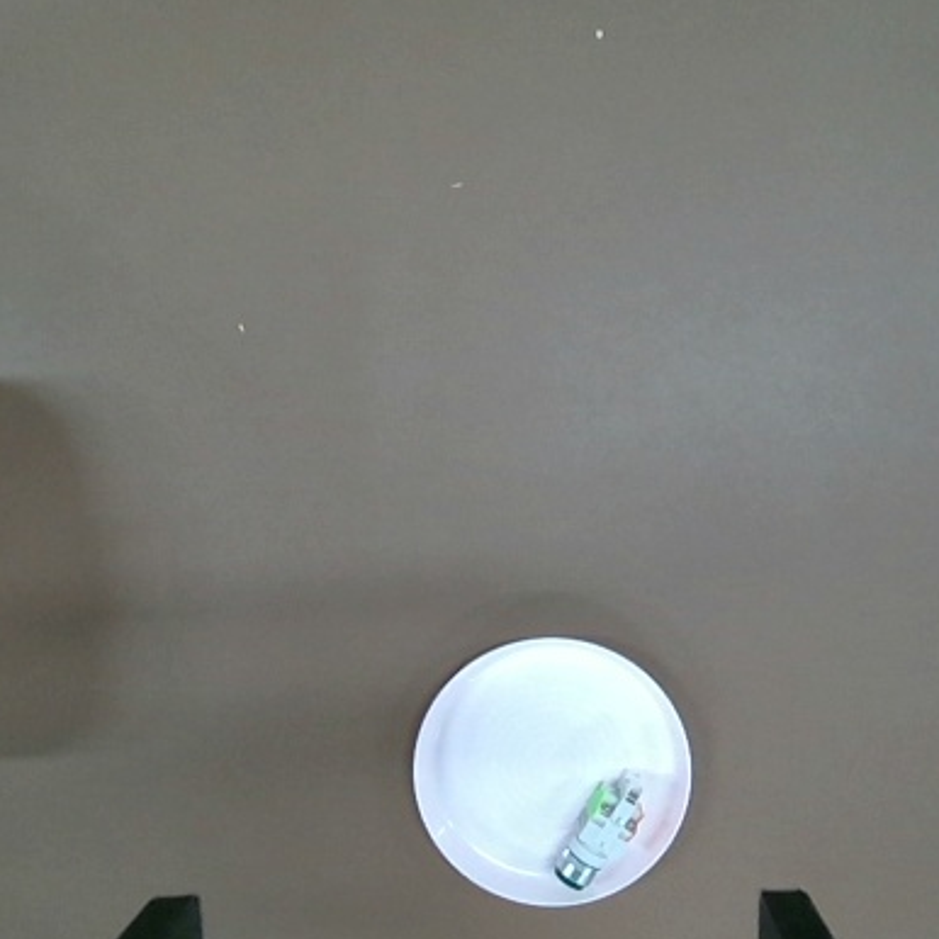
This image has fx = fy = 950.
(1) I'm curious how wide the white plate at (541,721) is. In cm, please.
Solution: Roughly 18.4 cm
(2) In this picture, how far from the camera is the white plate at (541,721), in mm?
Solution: Roughly 633 mm
